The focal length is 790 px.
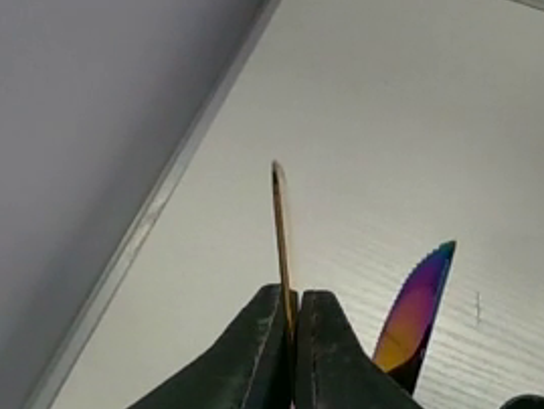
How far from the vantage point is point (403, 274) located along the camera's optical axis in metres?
0.436

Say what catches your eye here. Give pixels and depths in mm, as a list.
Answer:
- thin copper utensil (280, 225): 454 mm

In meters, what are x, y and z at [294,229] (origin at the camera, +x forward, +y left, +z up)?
(0.460, -0.014, -0.015)

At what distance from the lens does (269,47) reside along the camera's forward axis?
1.679 feet

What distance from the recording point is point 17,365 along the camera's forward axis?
0.472 m

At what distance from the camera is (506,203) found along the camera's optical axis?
17.28 inches

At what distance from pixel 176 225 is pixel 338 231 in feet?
0.321

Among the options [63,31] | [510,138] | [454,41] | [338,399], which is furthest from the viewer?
[454,41]

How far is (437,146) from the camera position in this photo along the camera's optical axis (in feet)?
1.512

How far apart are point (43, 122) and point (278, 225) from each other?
138 mm

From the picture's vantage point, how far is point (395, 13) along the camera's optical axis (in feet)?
1.646

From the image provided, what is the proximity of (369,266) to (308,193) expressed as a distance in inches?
2.29

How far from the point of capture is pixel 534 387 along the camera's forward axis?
0.399 meters

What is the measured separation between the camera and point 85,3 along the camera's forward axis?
41.1 centimetres

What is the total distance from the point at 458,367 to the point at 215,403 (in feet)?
1.129

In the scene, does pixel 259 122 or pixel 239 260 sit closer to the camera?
pixel 239 260

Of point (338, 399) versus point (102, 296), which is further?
point (102, 296)

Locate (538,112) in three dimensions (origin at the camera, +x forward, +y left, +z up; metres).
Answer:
(0.455, -0.157, 0.054)
